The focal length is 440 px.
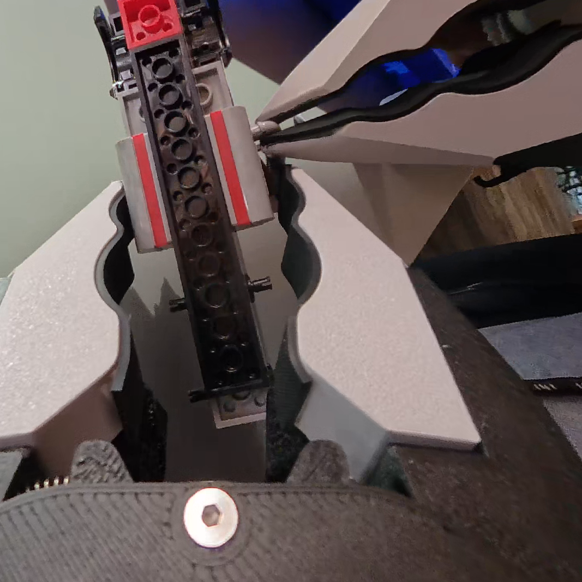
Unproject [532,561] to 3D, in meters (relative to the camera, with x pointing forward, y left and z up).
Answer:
(0.062, -0.026, -0.029)

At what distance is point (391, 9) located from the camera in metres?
0.110

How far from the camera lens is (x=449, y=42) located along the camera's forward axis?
0.170 metres

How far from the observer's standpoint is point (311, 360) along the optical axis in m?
0.078

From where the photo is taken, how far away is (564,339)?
0.242 m

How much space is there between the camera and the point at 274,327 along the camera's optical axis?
0.227m

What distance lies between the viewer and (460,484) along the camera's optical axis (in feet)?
0.220

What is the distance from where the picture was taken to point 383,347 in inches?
3.24

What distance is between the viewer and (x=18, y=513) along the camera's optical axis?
0.050m

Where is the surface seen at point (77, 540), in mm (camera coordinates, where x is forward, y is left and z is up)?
(50, 24, -27)

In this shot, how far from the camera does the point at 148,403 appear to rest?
15.7 centimetres

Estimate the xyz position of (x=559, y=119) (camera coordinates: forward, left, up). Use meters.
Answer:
(0.127, -0.069, 0.048)
